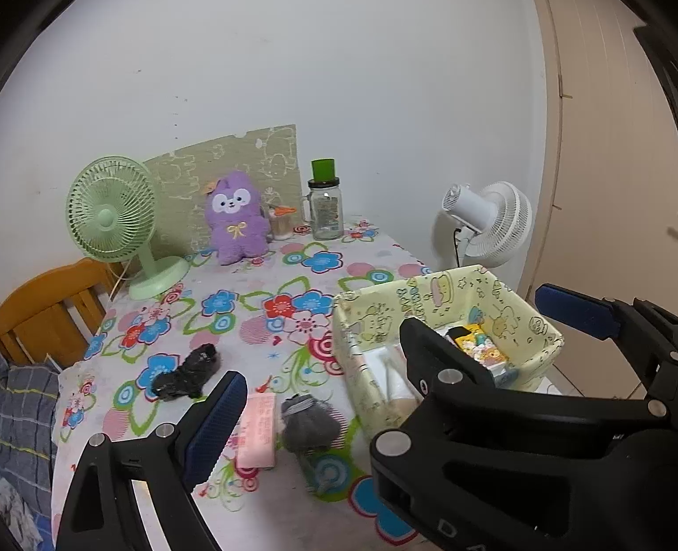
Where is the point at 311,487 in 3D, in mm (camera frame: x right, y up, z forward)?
(-27, -191, 192)

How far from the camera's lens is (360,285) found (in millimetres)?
469

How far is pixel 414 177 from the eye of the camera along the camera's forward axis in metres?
0.793

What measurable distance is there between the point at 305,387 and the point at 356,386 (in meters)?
0.104

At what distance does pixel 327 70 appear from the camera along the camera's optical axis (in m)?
0.562

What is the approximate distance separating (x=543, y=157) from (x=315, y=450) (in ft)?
4.525

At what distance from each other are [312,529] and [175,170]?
29.18 inches

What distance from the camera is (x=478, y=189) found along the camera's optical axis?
2.929ft

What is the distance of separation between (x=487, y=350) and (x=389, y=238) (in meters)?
0.398

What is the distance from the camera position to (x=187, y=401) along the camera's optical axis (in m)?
0.278

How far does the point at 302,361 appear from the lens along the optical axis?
1.080ft

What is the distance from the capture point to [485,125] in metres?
0.767

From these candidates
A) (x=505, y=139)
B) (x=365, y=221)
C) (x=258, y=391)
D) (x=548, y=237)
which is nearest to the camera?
(x=258, y=391)

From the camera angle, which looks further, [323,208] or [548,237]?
[548,237]

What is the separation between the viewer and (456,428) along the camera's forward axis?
5.6cm

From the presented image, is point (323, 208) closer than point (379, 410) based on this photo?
No

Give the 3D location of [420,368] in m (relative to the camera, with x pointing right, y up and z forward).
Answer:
(0.027, -0.030, 0.083)
